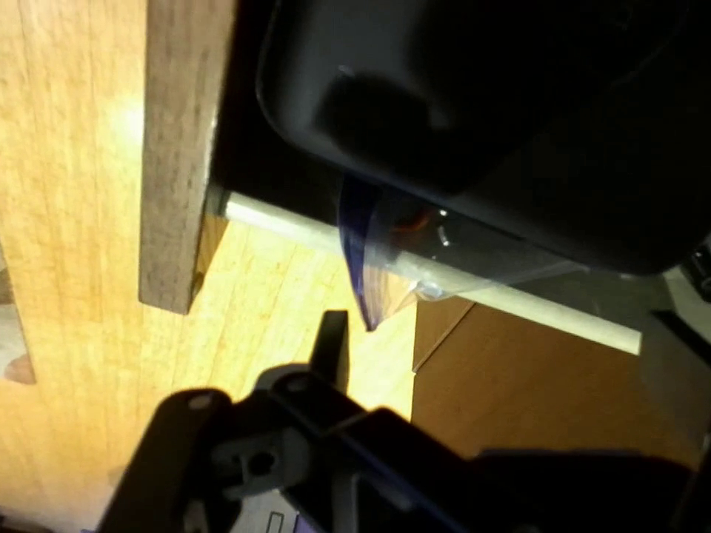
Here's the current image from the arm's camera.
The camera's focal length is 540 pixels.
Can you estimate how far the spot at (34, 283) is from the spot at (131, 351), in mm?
about 427 mm
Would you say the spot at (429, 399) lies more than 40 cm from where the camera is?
yep
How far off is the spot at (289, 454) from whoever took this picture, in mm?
about 117 mm
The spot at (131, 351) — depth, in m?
about 2.123 m
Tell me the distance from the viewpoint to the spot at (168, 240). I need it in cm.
about 15.0 cm
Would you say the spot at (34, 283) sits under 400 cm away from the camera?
yep
